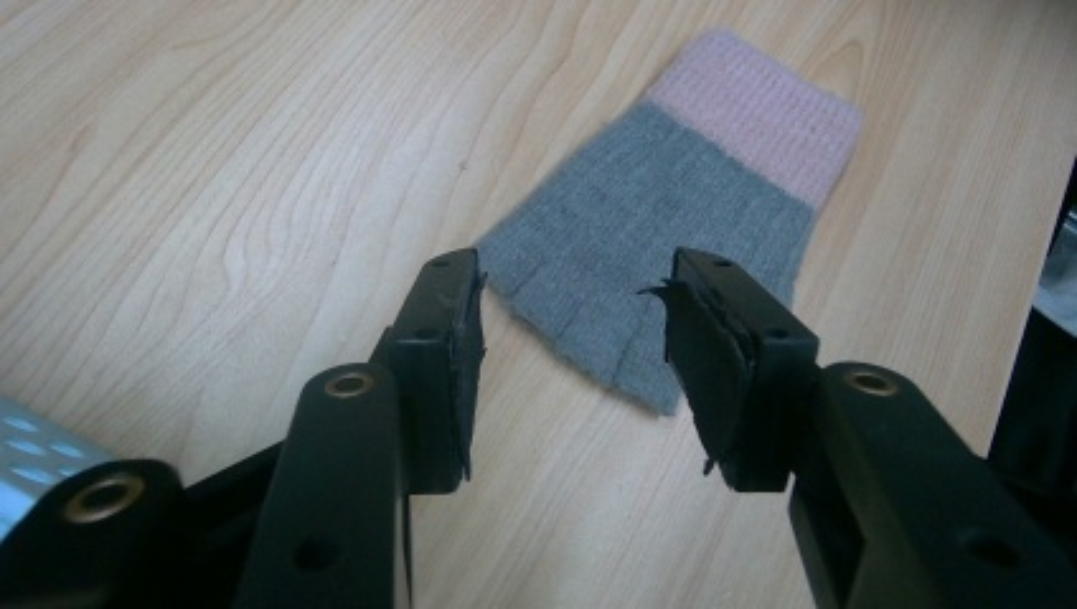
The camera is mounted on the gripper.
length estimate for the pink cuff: 8.4 centimetres.
